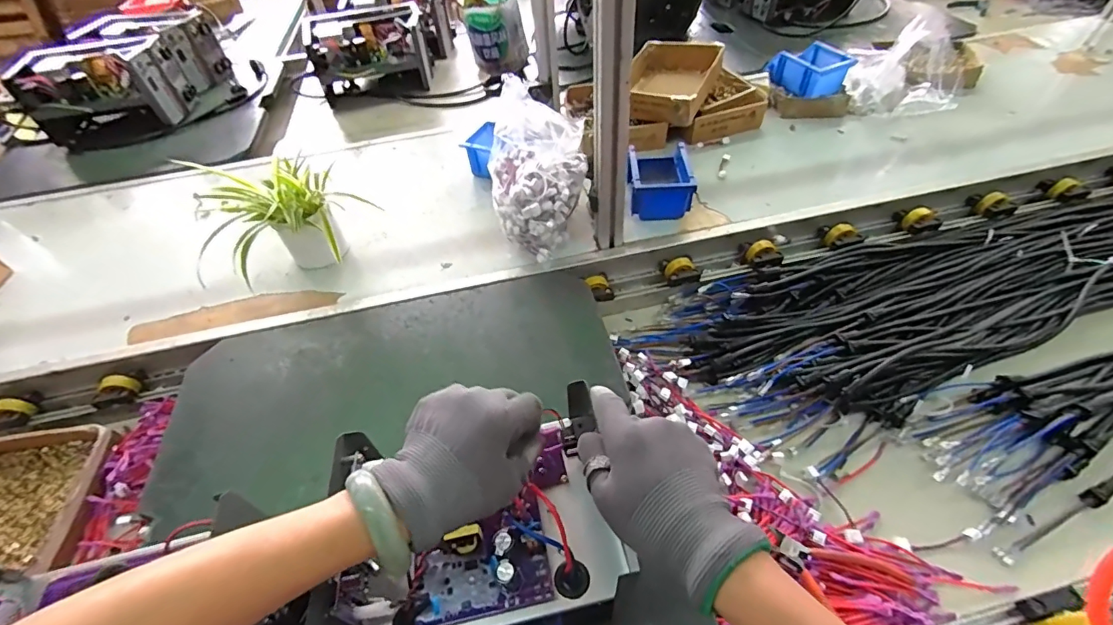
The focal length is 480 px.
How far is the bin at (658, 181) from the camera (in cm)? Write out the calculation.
Edges: (680, 141), (679, 218)
Physical size ≈ 13.6 cm
Apparent size = √((680 − 679)² + (218 − 141)²) = 77 px
Depth = focal length × physical size / apparent size = 480 × 13.6 / 77 = 84.8 cm
